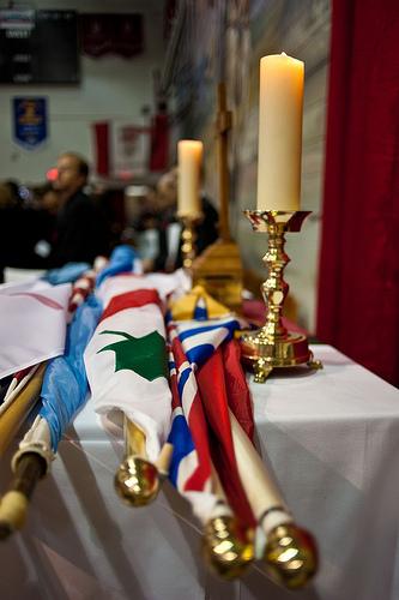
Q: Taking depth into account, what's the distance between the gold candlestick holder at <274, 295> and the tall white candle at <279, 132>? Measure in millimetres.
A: 253 millimetres
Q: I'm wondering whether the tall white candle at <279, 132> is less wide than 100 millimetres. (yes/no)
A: Yes
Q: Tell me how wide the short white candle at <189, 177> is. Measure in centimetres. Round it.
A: 6 centimetres
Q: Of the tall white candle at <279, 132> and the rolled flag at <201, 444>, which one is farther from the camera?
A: The tall white candle
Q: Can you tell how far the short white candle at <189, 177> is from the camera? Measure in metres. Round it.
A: 2.02 metres
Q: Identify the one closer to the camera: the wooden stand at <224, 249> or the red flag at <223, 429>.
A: The red flag
